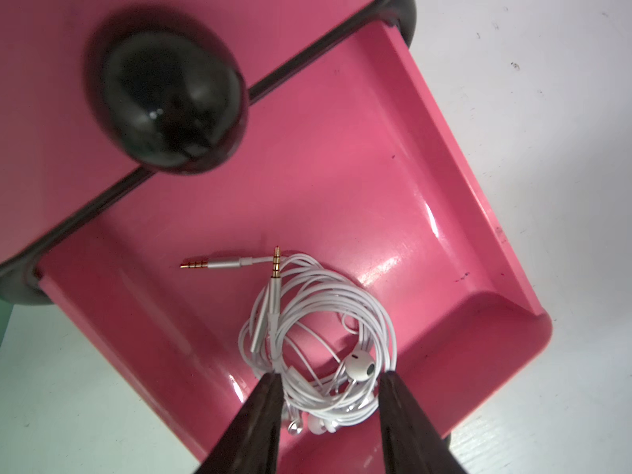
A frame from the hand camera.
Input: What is the distance between the camera and the surface at (221, 422), in mm? Reply in plain English.
Output: Maybe 135 mm.
Input: What's the depth to the surface at (57, 264), in mm? Reply in plain English.
Output: Depth: 109 mm.
Input: Work out how far the surface at (401, 110) is from the camera's viewpoint. Use mm. Reply in plain English.
Output: Roughly 126 mm from the viewpoint.
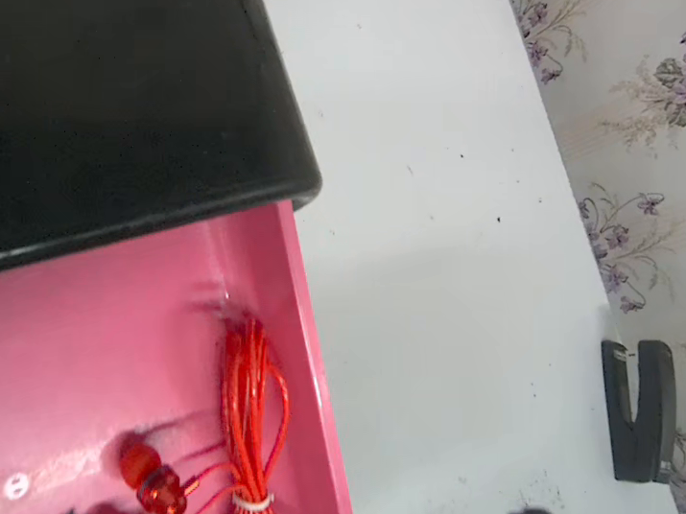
Input: What is the distance between the camera and the surface at (150, 105), in mm? Reply in plain English.
Output: Maybe 149 mm.
Input: What's the depth to the surface at (125, 48), in mm? Reply in plain English.
Output: Depth: 147 mm.
Input: Work out how far the surface at (39, 370) is from the camera's viewpoint. Use mm. Reply in plain English.
Output: Roughly 173 mm from the viewpoint.
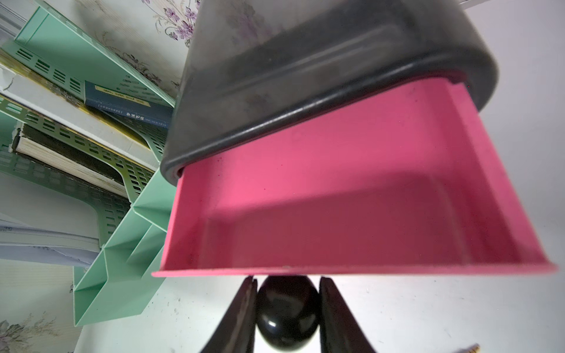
Input: What is the distance between the camera and the surface at (418, 18), in mm? Reply in plain English.
Output: Maybe 81 mm.
Input: What's the depth to the surface at (430, 339), in mm? Reply in plain English.
Output: Depth: 173 mm.
Input: Work out how far the surface at (370, 14) is from the camera's viewpoint. Use mm. Reply in plain English.
Output: Roughly 92 mm from the viewpoint.
